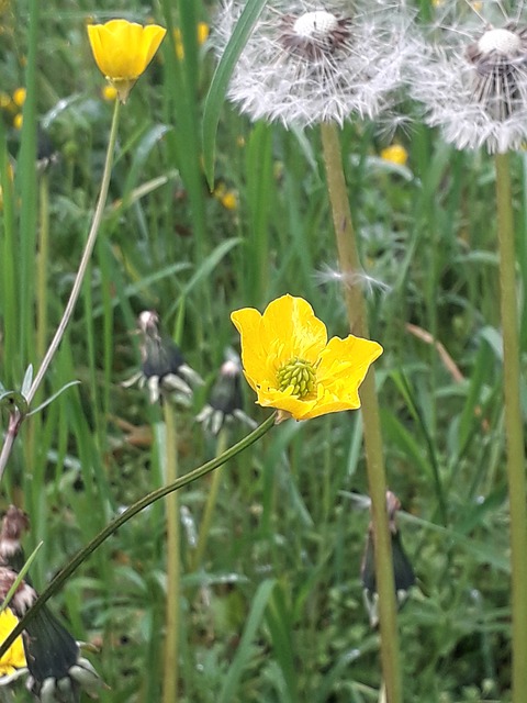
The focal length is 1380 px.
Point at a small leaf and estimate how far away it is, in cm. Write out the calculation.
Location: (53, 398)
Edges: (27, 415), (79, 381)
Span in pixels = √((79 − 27)² + (415 − 381)²) = 62 px
Physical span ≈ 1.1 cm
Distance from the camera = focal length × physical span / span in pixels = 1380 × 1.1 / 62 = 24.5 cm
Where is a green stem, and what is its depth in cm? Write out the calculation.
Location: (83, 258)
Edges: (29, 403), (119, 102)
Span in pixels = √((119 − 29)² + (403 − 102)²) = 314 px
Physical span ≈ 5.6 cm
Distance from the camera = focal length × physical span / span in pixels = 1380 × 5.6 / 314 = 24.6 cm
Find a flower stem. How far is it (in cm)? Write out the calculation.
Location: (43, 268)
Edges: (41, 356), (45, 171)
Span in pixels = √((45 − 41)² + (356 − 171)²) = 185 px
Physical span ≈ 5.4 cm
Distance from the camera = focal length × physical span / span in pixels = 1380 × 5.4 / 185 = 40.3 cm
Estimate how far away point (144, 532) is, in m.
0.40
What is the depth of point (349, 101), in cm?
27.7
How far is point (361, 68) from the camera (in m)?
0.28
